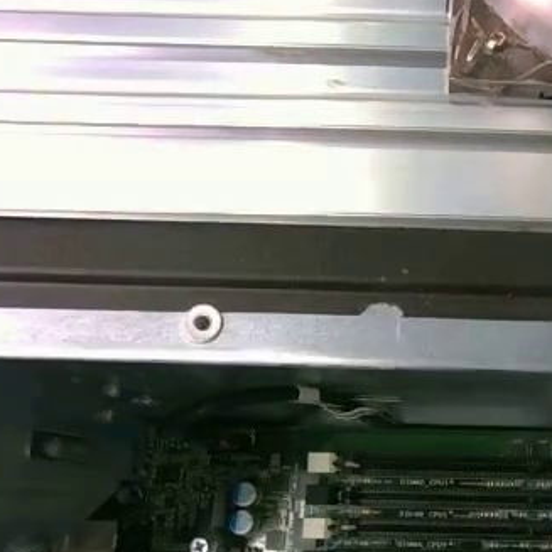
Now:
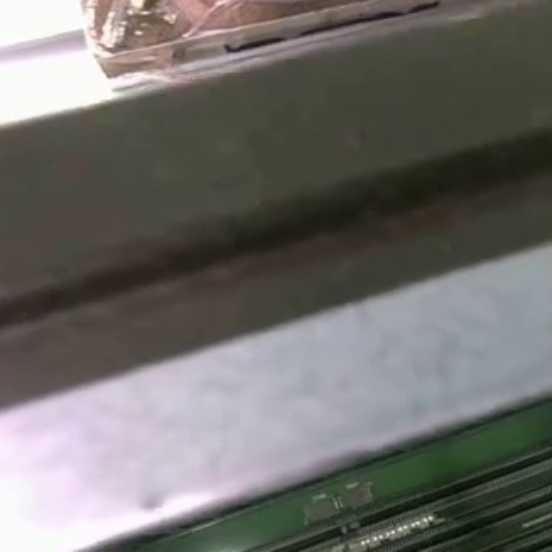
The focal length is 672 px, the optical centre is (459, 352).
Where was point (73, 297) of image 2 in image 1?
out of view
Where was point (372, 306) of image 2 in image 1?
out of view
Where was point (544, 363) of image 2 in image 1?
out of view
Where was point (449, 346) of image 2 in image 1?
out of view
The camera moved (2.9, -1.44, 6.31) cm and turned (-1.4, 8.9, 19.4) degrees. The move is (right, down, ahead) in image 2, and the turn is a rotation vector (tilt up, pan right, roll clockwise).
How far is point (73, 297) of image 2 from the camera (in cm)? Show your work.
In image 1: out of view, so can't triangulate
Depth by eye ≈ 2.8 cm
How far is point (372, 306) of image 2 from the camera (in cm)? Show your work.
In image 1: out of view, so can't triangulate
Depth by eye ≈ 3.0 cm
